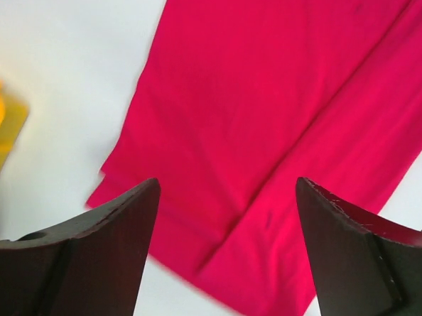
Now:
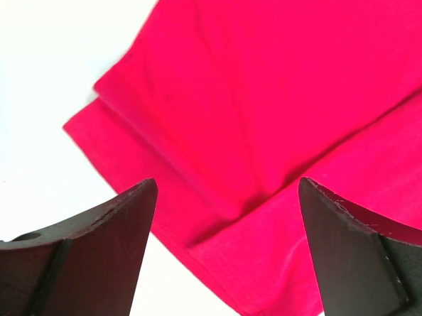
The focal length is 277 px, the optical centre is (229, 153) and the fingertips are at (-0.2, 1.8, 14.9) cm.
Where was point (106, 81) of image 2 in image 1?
[109, 163]
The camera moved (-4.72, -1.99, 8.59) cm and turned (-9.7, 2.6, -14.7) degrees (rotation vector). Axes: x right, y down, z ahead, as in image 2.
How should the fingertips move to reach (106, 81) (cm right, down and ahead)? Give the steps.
In image 1: (109, 163)
Lens distortion: small
With the camera's turn undone = (109, 163) rotated by (9.7, -2.6, 14.7) degrees = (99, 82)
Disparity in x = 99 - 106 = -7 px, too small to triangulate
Depth ≈ 22.1 cm
Right of the camera = (x - centre x) · depth / focal length = (106 - 229) · 22.1 / 277 = -9.8 cm
Down from the camera = (y - centre y) · depth / focal length = (81 - 153) · 22.1 / 277 = -5.7 cm
From the fingertips = (right, down, depth) - fingertips = (-9.8, -5.7, 22.1) - (-0.2, 1.8, 14.9) = (-9.6, -7.5, 7.2) cm
If I closed now, would that point be between the fingertips? no
